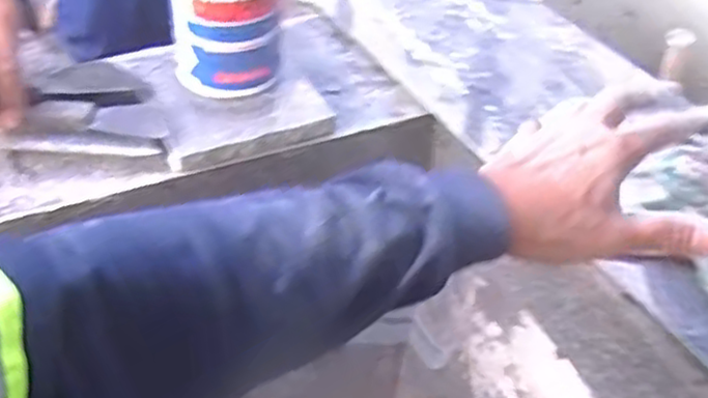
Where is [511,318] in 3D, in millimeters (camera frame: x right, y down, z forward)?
(170, 133, 831)

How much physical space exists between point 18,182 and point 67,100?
0.287 feet

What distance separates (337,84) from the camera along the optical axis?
2.510 feet

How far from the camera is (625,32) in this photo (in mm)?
1117

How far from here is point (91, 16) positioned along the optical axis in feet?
4.71

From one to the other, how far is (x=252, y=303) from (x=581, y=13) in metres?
0.89

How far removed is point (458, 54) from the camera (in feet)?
2.54

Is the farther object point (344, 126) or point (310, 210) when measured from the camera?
point (344, 126)

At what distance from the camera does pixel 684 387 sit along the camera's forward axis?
538 mm

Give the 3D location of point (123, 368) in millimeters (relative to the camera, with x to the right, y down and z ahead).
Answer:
(-103, 76, 319)

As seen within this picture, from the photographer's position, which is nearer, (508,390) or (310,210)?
(310,210)

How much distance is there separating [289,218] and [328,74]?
44.3cm

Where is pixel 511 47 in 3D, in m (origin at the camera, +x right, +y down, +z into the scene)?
(0.156, -0.152, 0.795)

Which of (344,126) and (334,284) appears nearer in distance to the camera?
(334,284)

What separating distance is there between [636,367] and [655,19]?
2.220 ft

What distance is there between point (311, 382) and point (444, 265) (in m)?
0.72

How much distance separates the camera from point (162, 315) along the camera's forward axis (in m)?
0.33

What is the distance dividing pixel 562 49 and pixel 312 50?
0.837 ft

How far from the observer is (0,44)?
62.0cm

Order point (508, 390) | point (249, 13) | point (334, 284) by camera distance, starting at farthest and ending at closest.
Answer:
1. point (508, 390)
2. point (249, 13)
3. point (334, 284)

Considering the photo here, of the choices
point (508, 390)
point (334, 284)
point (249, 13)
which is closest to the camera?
point (334, 284)

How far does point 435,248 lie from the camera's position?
15.08 inches

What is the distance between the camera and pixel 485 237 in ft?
1.30
